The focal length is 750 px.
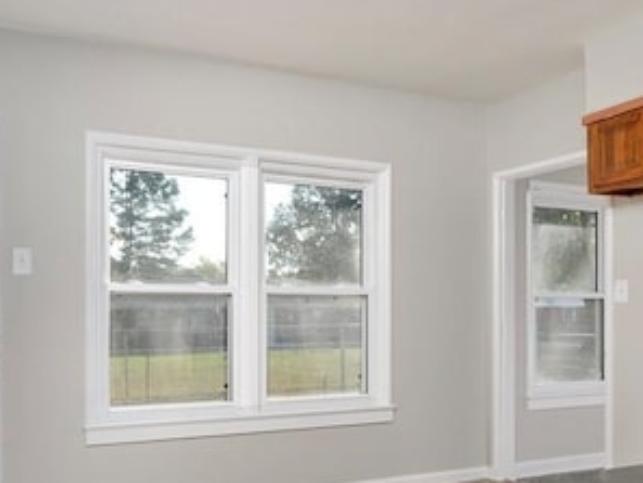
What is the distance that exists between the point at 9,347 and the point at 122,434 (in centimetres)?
72

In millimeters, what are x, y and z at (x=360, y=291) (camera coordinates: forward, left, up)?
(4731, -241, -314)

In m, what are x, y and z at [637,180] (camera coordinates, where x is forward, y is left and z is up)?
(3.59, -1.48, 0.28)

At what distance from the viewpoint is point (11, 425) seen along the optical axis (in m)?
3.61

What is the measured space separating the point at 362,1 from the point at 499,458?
10.2 ft

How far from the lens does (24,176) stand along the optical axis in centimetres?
370

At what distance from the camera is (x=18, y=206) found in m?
3.67

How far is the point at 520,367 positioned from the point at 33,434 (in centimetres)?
307

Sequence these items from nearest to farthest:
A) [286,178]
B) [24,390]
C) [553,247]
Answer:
[24,390], [286,178], [553,247]

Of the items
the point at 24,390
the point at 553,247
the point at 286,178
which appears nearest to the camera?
the point at 24,390

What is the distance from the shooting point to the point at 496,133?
508 centimetres

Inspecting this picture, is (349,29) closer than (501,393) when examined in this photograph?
Yes

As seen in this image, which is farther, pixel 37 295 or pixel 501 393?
pixel 501 393

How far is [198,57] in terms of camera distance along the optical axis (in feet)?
13.6

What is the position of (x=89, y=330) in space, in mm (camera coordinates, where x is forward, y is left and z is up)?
(3812, 1188, -455)

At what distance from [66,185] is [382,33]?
1.77 meters

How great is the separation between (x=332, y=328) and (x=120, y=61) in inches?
78.2

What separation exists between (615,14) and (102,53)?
8.37 ft

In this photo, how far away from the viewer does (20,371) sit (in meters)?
3.64

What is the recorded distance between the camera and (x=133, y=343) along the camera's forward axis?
4.01 metres

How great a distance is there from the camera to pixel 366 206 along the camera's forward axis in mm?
4790

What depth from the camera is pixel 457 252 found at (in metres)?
4.99

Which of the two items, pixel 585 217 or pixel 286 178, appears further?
pixel 585 217
